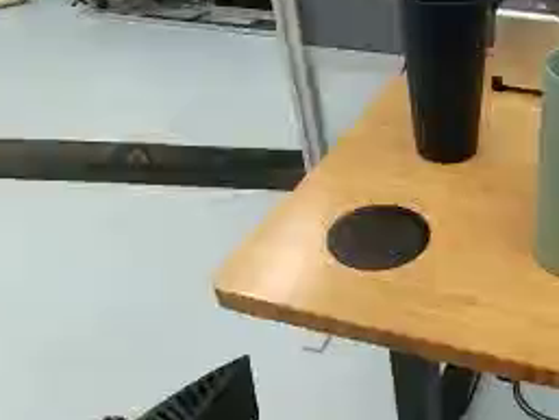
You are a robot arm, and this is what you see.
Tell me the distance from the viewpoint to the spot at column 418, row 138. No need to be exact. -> ~55 centimeters.
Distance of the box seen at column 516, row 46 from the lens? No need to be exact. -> ~62 centimeters.
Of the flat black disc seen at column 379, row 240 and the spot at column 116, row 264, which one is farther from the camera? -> The spot at column 116, row 264.
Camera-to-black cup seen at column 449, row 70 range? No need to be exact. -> ~48 centimeters.
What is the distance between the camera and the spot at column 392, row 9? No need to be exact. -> ~91 centimeters.
